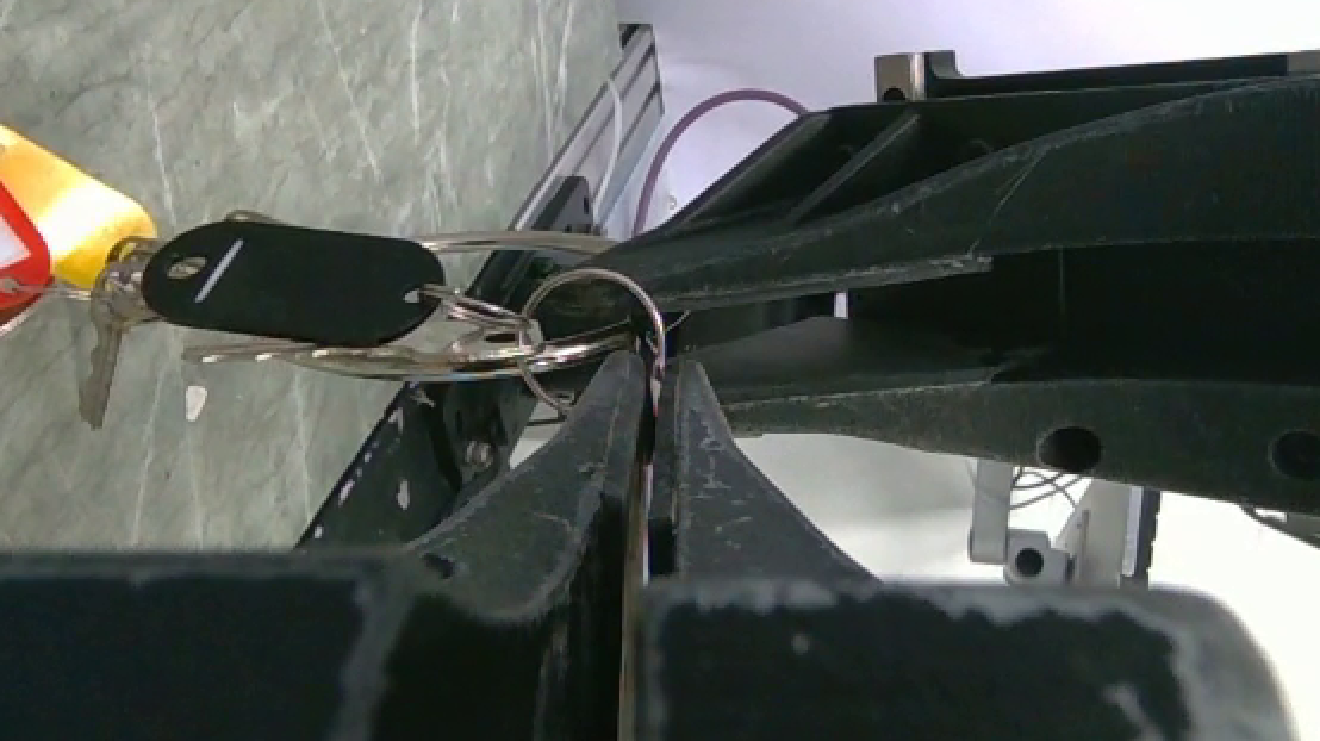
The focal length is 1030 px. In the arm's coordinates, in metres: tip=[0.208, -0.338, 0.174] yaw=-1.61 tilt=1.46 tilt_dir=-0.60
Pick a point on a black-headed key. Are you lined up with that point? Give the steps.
Black-headed key: at (265, 279)
Going straight down, the gripper lands at: (365, 368)
Offset right in the image ≈ 0.003 m
Offset up in the image ≈ 0.014 m
Image right, in the arm's axes = (cos(yaw), sin(yaw)) = (cos(-1.61), sin(-1.61)) = (-0.039, -0.999)
Image up, in the arm's axes = (-sin(yaw), cos(yaw)) = (0.999, -0.039)
Move = offset right · image right + offset up · image up = 0.003 · (-0.039, -0.999) + 0.014 · (0.999, -0.039) = (0.014, -0.004) m
New position = tip + move = (0.208, -0.338) + (0.014, -0.004) = (0.222, -0.342) m
Length of the move = √(0.014² + (-0.004)²) = 0.015 m
Lined up (within 0.02 m)? 0.015 < 0.02, so yes
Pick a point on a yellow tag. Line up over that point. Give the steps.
Yellow tag: at (84, 215)
Going straight down, the gripper lands at: (365, 368)
Offset right in the image ≈ 0.031 m, after correcting for the viewing angle (in raw pixels, the point is left of the landing spot)
Offset up in the image ≈ 0.029 m
Image right, in the arm's axes = (cos(yaw), sin(yaw)) = (cos(-1.61), sin(-1.61)) = (-0.039, -0.999)
Image up, in the arm's axes = (-sin(yaw), cos(yaw)) = (0.999, -0.039)
Move = offset right · image right + offset up · image up = 0.031 · (-0.039, -0.999) + 0.029 · (0.999, -0.039) = (0.028, -0.032) m
New position = tip + move = (0.208, -0.338) + (0.028, -0.032) = (0.236, -0.370) m
Length of the move = √(0.028² + (-0.032)²) = 0.043 m
Lined up already (within 0.02 m)? 0.043 ≥ 0.02, so no
